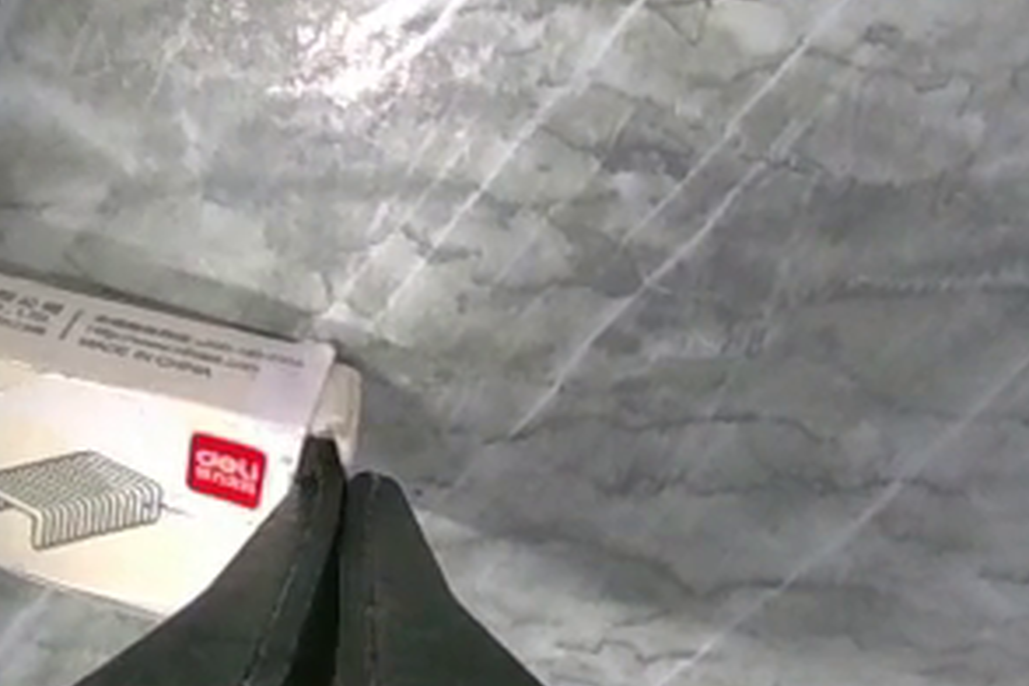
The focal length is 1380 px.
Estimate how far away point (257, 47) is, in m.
0.138
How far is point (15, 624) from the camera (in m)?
0.184
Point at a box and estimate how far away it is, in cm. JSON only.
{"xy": [131, 435], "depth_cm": 14.4}
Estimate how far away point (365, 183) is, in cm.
14.2
